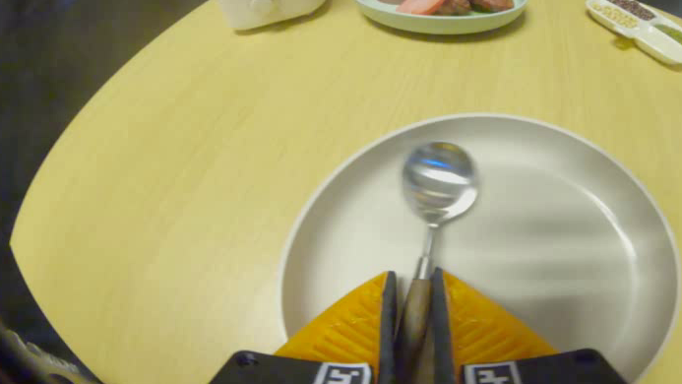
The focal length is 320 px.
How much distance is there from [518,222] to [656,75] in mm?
273

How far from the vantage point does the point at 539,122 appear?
169mm

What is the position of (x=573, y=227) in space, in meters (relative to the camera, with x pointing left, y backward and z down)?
(-0.133, -0.152, 0.028)

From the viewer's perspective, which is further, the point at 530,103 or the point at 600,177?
the point at 530,103

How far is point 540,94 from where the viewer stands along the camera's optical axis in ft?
0.71

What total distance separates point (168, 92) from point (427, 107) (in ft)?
1.00

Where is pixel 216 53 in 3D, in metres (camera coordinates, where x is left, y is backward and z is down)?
(0.170, -0.355, -0.190)

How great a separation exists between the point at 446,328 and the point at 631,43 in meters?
0.41

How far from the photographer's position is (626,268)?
12.6cm

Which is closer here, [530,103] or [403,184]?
[403,184]

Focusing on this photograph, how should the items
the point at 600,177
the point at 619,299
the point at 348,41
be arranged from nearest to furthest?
the point at 619,299
the point at 600,177
the point at 348,41

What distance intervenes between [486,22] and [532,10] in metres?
0.12

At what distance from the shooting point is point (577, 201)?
0.16m

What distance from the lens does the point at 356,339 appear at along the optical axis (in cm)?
9.8

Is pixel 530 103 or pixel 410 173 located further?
pixel 530 103

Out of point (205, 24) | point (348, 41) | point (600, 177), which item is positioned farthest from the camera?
point (205, 24)

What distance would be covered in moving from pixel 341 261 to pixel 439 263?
0.175 feet

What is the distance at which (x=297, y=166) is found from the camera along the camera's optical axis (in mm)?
230

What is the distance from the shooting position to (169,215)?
237 mm

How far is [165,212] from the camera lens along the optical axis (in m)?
0.24

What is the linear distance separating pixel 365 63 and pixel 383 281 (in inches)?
8.93

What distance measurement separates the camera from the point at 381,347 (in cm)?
9.2

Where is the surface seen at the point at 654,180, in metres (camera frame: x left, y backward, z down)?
(-0.224, -0.152, -0.001)
